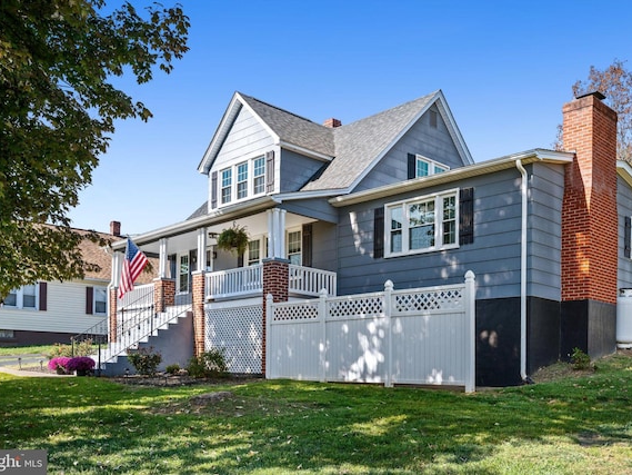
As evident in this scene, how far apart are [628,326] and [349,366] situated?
658 centimetres

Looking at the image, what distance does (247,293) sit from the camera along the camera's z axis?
1831cm

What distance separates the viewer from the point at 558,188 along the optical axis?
1502cm

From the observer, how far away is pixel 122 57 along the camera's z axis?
1022 centimetres

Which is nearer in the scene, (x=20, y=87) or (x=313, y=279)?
(x=20, y=87)

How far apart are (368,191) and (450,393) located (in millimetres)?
7543

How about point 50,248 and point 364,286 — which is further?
point 364,286

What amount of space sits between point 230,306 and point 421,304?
7.73m

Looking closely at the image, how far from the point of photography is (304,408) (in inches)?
400

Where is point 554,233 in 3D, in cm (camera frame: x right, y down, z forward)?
(518, -10, 1484)

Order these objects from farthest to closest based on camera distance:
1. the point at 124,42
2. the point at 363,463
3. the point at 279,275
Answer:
1. the point at 279,275
2. the point at 124,42
3. the point at 363,463

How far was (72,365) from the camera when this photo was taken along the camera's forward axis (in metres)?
18.5

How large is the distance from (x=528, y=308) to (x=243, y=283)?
7.90 meters

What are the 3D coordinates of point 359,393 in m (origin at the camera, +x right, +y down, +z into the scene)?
(0.74, 2.66, 11.73)

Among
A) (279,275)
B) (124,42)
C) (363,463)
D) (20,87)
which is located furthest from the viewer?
(279,275)

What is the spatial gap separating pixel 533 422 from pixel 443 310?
380 centimetres

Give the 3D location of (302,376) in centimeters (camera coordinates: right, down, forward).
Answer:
(-30, 310, 1534)

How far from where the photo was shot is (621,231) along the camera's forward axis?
1643 cm

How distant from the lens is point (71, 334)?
3360 centimetres

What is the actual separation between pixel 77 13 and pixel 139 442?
5518 millimetres

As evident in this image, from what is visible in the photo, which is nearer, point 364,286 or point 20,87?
point 20,87

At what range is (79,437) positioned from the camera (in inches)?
342

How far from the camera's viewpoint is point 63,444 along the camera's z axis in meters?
8.35
